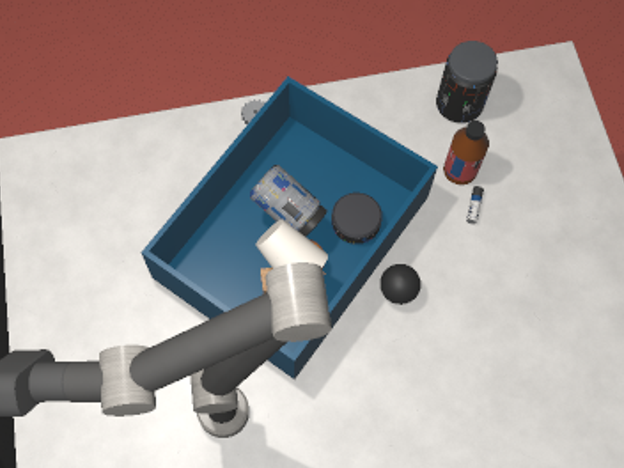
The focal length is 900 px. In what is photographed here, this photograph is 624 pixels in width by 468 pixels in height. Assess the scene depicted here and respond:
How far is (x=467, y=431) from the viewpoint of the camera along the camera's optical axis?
56.48 inches

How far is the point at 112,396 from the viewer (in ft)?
3.281

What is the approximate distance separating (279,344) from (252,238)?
21.40 inches

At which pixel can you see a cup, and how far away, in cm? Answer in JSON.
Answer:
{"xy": [288, 247], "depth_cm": 137.9}

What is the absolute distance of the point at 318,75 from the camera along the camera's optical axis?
8.342 ft

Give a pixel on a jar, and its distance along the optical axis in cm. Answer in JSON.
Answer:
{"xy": [467, 82], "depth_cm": 152.5}

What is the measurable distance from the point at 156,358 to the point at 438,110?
84.8cm

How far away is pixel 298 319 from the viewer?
0.931 metres

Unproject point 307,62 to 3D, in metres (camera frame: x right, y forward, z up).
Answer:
(-0.013, 2.558, 0.487)

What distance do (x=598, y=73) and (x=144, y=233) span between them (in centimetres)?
153.9

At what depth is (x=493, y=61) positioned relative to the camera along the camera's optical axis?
1530mm

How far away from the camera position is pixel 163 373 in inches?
39.23

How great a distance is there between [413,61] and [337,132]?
41.86 inches

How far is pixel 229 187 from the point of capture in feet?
5.171

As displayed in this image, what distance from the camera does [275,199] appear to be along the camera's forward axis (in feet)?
4.741

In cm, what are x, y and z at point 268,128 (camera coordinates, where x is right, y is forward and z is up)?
(-7.7, 158.0, 18.6)

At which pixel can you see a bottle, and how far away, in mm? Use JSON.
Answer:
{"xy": [467, 153], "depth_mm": 1501}
